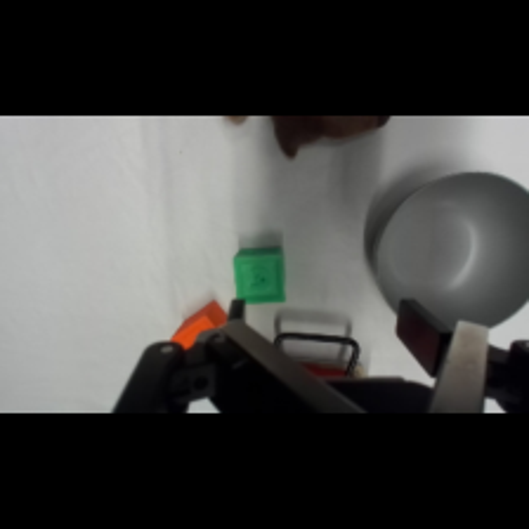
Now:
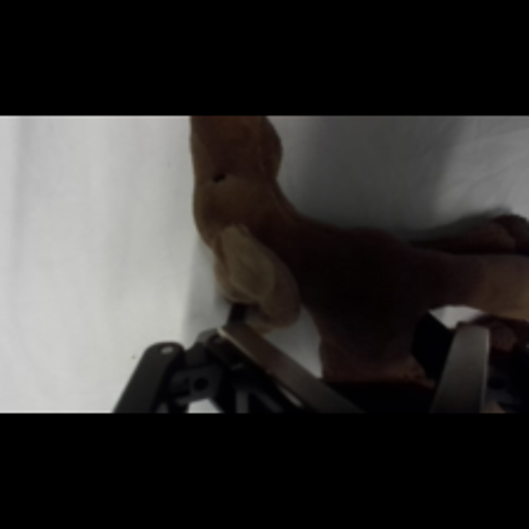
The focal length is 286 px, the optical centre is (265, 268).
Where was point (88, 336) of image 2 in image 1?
[156, 144]
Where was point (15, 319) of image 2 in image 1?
[120, 142]
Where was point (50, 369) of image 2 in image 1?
[141, 167]
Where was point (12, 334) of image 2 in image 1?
[120, 151]
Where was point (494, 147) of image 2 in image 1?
out of view
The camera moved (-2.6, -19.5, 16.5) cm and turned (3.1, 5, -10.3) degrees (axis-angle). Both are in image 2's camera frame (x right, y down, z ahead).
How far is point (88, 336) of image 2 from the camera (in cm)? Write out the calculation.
Match in image 1: (156, 144)
Lens distortion: small
With the camera's turn undone = (156, 144) rotated by (-3.1, -5, 10.3) degrees = (153, 138)
Parallax in y = 138 - 336 = -198 px
Pixels from centre = 138 - 268 = -130 px
Depth = (focal length * move down - pixels from centre * move ahead) / parallax = (286 * (-19.5) - (-130) * 16.5) / (-198) = (-5577 - (-2145)) / (-198) = -3432 / (-198) = 17.3 cm
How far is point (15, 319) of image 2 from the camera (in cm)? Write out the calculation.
Match in image 1: (120, 142)
Lens distortion: small
With the camera's turn undone = (120, 142) rotated by (-3.1, -5, 10.3) degrees = (116, 128)
Parallax in y = 128 - 319 = -191 px
Pixels from centre = 128 - 268 = -140 px
Depth = (focal length * move down - pixels from centre * move ahead) / parallax = (286 * (-19.5) - (-140) * 16.5) / (-191) = (-5577 - (-2310)) / (-191) = -3267 / (-191) = 17.1 cm
